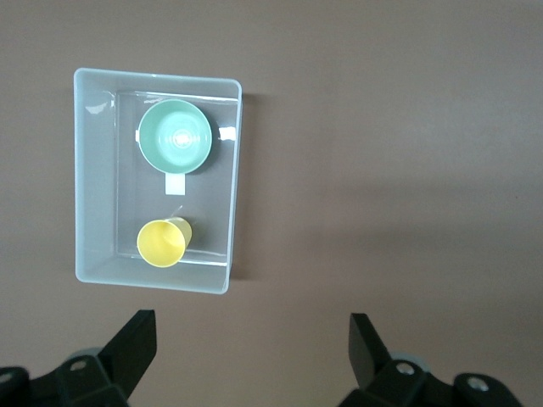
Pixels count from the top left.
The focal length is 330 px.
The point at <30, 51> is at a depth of 55.8 centimetres.
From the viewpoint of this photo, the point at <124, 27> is 55.1 centimetres away.
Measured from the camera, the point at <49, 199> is 59.4 centimetres away.
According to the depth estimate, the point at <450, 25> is 54.3 centimetres from the camera.
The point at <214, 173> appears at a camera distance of 58.5 centimetres.
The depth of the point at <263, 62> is 55.6 centimetres.
